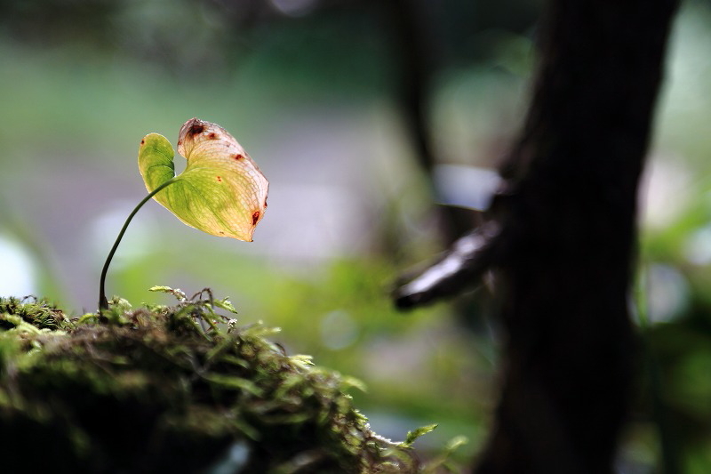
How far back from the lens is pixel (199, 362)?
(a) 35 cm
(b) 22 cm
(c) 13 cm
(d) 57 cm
(b)

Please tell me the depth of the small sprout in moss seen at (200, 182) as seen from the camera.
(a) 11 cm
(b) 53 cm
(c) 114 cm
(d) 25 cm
(d)

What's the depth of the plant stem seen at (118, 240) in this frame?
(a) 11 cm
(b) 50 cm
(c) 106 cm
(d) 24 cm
(d)

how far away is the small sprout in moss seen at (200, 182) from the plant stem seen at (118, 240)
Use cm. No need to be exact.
3 cm

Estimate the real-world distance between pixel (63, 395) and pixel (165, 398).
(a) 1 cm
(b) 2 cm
(b)

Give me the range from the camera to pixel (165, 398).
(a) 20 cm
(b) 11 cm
(a)

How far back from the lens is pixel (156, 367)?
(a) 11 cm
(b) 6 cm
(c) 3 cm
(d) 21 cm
(d)

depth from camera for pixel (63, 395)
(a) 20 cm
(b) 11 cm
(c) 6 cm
(a)

